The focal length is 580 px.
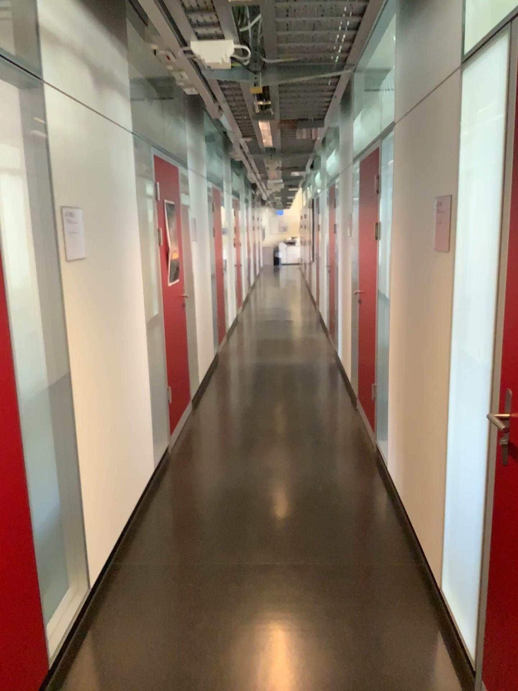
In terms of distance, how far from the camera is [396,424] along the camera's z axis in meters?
3.32

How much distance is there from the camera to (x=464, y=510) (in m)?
2.10

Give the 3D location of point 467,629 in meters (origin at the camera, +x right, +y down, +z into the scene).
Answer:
(0.76, 1.06, 2.11)

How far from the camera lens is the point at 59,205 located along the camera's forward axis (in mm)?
2227

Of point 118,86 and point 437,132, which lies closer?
point 437,132

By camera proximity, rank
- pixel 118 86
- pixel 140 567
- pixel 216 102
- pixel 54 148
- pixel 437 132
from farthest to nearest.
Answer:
pixel 216 102
pixel 118 86
pixel 140 567
pixel 437 132
pixel 54 148

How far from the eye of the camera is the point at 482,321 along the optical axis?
190cm

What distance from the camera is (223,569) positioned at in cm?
275

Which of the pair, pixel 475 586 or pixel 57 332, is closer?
pixel 475 586

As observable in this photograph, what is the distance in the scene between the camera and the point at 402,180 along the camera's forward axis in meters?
3.07

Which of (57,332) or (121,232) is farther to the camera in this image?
(121,232)

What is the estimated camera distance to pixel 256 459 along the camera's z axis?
4.05 meters

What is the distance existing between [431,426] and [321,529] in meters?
0.96

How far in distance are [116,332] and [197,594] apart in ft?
4.29

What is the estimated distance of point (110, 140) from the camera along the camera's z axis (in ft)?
9.57

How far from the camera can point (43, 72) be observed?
2.12 m

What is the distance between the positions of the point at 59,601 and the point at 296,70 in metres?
2.50

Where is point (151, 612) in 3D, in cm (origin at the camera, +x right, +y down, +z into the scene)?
(-45, 116, 245)

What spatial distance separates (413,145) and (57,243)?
68.1 inches

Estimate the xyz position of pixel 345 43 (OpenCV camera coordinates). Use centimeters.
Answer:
(34, -116, 227)

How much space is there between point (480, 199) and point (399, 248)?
1311 millimetres

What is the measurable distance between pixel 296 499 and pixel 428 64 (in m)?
2.39

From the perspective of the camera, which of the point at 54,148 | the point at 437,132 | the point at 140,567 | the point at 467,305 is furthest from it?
the point at 140,567
